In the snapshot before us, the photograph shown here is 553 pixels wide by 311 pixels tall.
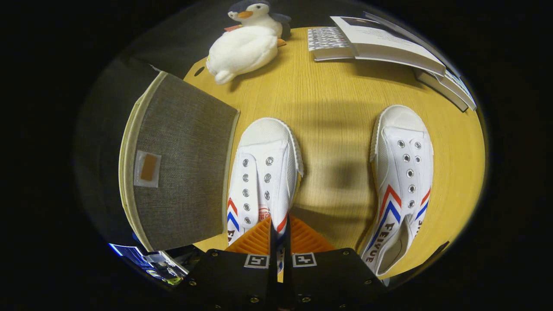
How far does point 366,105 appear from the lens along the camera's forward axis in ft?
0.508

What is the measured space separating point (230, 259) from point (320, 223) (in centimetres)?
13.0

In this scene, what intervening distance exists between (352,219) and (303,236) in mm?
85

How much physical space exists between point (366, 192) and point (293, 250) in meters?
0.117

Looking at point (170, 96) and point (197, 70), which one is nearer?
point (170, 96)

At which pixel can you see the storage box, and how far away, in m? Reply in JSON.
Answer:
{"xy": [181, 164], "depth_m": 0.140}

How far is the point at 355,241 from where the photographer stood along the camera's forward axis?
0.136 meters

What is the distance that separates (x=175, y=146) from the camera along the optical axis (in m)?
0.128

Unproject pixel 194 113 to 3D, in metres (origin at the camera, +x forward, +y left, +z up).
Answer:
(0.145, 0.107, 0.069)

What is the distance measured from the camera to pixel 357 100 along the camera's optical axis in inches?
6.31

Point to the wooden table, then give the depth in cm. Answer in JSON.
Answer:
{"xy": [328, 112], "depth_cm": 17.4}

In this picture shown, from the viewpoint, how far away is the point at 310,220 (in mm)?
165

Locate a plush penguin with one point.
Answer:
[244, 47]

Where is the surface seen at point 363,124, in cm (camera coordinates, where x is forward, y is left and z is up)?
(15.5, -10.7, 5.4)

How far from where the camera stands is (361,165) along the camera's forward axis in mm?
151

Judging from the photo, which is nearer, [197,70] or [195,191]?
[195,191]

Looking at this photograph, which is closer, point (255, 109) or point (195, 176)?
point (195, 176)

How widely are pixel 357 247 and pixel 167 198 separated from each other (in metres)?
0.248

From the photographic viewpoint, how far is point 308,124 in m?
0.183

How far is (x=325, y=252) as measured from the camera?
6.8 centimetres
